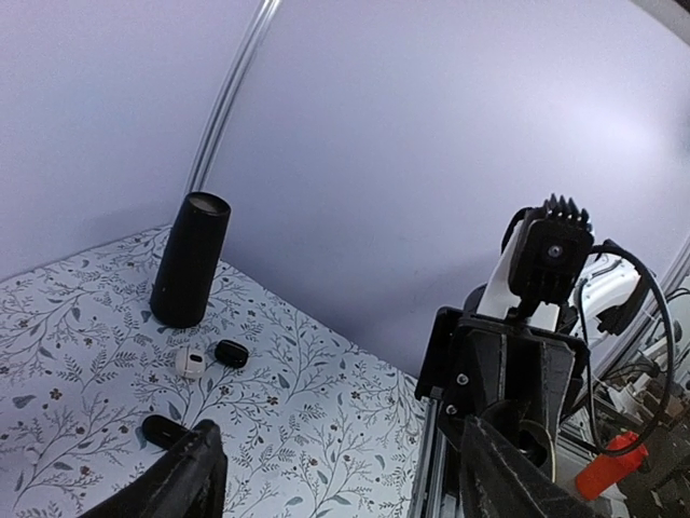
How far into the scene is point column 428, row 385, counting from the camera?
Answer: 21.7 cm.
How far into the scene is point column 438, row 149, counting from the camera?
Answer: 65.7 cm.
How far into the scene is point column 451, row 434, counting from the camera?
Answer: 18.4 cm.
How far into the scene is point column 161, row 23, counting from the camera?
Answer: 47.3 cm.
